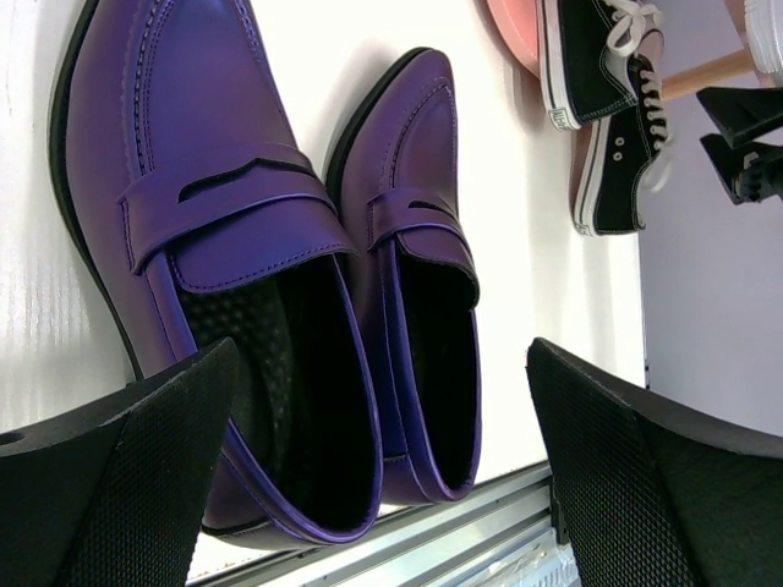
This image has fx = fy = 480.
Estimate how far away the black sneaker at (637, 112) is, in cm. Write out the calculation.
True size ~ 21.3 cm
Endpoints: (610, 234), (657, 30)
Size in pixels = sqrt((657 - 610)**2 + (234 - 30)**2) = 209 px
Depth = focal length * true size / size in pixels = 480 * 21.3 / 209 = 48.9 cm
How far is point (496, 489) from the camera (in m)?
0.432
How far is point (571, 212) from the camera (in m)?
0.571
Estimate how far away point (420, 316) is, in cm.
31.5
